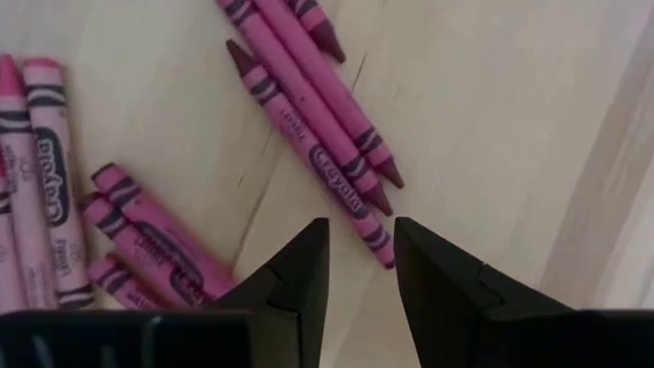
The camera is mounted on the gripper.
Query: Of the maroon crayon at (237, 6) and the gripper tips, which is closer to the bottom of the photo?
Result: The gripper tips are closer to the bottom edge than the maroon crayon at (237, 6).
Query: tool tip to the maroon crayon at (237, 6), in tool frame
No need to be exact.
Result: Reaching the maroon crayon at (237, 6) means the fingers travel 4 centimeters to the left, 6 centimeters up and 3 centimeters forward.
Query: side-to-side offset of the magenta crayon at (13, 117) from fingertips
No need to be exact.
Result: Lining my fingers up with the magenta crayon at (13, 117) takes a sideways move of 10 centimeters to the left.
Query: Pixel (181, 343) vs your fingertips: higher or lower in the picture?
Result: In the picture, pixel (181, 343) appears lower than the fingertips.
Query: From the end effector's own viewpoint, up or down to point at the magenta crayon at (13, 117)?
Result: In the camera picture, the jaws need to travel toward the magenta crayon at (13, 117) by going up.
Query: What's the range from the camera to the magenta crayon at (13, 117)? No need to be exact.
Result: The camera is separated from the magenta crayon at (13, 117) by 11 centimeters.
